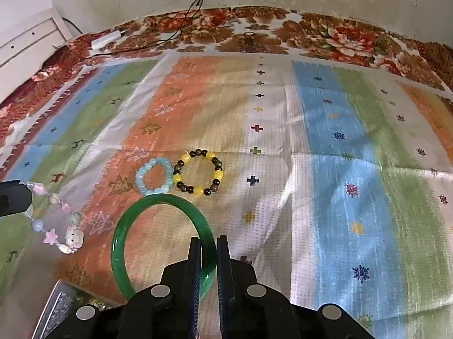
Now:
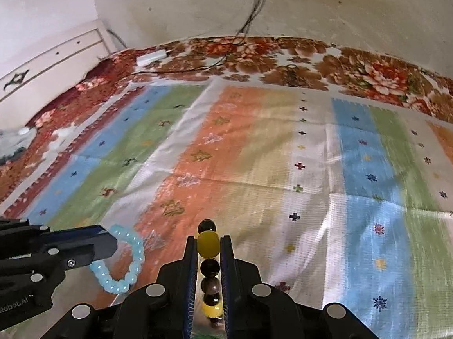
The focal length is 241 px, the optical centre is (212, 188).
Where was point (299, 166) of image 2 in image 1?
[256, 128]
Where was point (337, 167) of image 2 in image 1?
[299, 127]
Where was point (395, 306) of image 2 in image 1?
[379, 275]
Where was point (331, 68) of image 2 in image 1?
[291, 33]
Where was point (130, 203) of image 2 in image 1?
[78, 185]
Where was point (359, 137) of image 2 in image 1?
[323, 96]
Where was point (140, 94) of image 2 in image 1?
[93, 76]
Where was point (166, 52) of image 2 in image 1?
[121, 32]
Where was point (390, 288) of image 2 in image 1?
[371, 256]
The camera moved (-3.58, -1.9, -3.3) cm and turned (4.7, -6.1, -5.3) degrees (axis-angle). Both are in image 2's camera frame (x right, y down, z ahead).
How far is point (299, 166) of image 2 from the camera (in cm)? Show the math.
Same point in image 1: (256, 128)
Lens distortion: too large to triangulate
Depth ≈ 41.3 cm
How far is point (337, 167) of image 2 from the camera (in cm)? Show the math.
Same point in image 1: (299, 127)
Lens distortion: too large to triangulate
Depth ≈ 40.0 cm
